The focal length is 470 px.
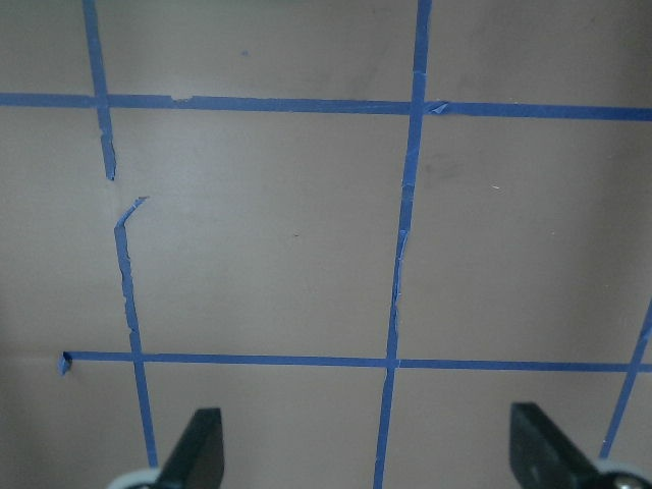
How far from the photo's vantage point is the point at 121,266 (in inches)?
16.37

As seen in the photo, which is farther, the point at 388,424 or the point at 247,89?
the point at 388,424

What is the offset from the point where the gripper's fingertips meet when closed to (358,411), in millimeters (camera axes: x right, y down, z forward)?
(19, 109, 318)

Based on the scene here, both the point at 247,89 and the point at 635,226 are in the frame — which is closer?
the point at 247,89

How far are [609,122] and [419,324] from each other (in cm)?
22.9

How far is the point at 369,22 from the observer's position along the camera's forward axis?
34.3 cm

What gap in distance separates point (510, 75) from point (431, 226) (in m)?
0.131

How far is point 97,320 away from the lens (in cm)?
43.7

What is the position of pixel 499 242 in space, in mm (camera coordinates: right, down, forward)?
(149, -3, 409)

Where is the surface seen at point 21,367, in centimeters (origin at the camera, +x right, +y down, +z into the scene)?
(-29.6, 11.7, 45.6)

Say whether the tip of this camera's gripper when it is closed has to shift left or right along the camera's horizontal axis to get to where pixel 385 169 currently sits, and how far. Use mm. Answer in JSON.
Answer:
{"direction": "right", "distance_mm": 35}

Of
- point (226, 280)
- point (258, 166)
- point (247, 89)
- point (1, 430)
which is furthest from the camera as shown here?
point (1, 430)

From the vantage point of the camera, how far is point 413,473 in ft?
1.674

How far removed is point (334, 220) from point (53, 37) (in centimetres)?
25.2

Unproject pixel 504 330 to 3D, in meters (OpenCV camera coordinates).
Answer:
(0.166, 0.079, 0.443)

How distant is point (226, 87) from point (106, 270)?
194mm

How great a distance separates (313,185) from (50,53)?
219mm

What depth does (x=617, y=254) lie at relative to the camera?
16.28 inches

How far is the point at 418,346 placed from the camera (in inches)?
17.68

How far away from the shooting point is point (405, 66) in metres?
0.354

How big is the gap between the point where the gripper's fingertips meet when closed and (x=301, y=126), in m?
0.261

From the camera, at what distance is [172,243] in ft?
1.339

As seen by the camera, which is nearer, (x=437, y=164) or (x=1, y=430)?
(x=437, y=164)

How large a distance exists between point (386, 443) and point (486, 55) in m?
0.381

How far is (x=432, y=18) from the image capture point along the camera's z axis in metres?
0.342

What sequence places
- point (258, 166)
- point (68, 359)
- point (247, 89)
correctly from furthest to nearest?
point (68, 359) → point (258, 166) → point (247, 89)

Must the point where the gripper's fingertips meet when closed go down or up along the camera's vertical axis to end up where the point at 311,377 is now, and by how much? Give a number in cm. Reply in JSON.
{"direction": "down", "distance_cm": 7.0}
